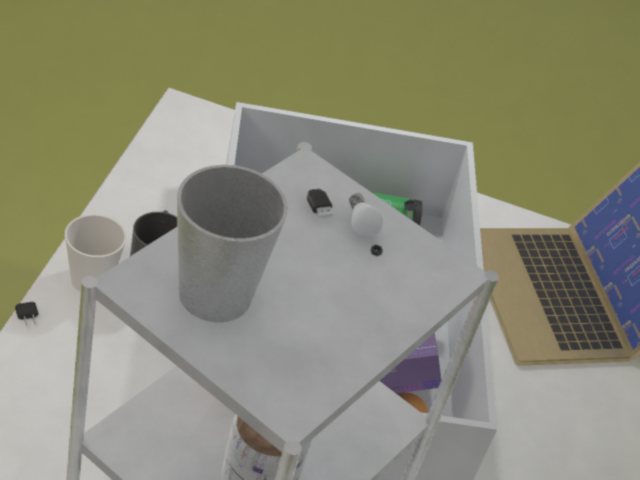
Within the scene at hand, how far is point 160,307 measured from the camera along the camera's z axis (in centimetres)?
100.7

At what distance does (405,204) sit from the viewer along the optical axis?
2.06 meters

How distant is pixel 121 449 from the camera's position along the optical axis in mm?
1161

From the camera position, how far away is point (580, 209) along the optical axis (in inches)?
127.42

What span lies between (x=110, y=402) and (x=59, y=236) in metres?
1.13

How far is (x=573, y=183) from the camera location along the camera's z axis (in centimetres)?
331.0

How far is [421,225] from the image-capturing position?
2.14 meters

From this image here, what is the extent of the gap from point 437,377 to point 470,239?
0.28 meters

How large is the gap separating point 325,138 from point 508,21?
6.355 feet

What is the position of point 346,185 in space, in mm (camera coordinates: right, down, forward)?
(25, -51, 1160)

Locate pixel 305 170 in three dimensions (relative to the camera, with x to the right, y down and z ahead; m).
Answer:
(-0.014, -0.066, 1.164)

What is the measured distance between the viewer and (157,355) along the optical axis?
182.9 cm

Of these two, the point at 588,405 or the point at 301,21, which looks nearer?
the point at 588,405

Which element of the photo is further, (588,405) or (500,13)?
(500,13)

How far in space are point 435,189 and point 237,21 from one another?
5.227 feet

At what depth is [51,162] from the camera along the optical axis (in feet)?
9.79

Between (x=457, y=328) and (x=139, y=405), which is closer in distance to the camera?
(x=139, y=405)

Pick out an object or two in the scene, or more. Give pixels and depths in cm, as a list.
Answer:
- bulb (364, 216): 109.5 cm
